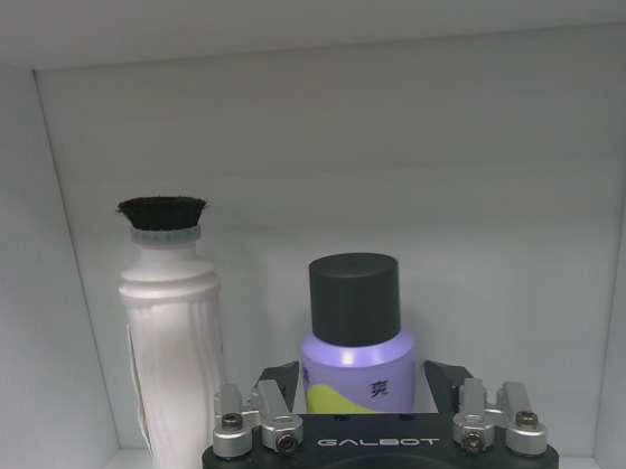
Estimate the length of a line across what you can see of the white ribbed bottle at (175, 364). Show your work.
Real span ≈ 3.7 cm
Endpoints: (133, 371), (222, 357)
Span in the image = √((222 − 133)² + (371 − 357)²) = 90 px
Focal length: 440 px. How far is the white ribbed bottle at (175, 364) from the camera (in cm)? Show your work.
Distance from the camera = focal length × real span ÷ span in the image = 440 × 3.7 ÷ 90 = 18.1 cm
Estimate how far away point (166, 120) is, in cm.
21.7
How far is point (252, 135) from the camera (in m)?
0.215
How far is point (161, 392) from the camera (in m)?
0.185
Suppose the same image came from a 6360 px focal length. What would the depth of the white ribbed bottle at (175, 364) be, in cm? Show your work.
Distance from the camera = focal length × real span ÷ span in the image = 6360 × 3.7 ÷ 90 = 261.5 cm
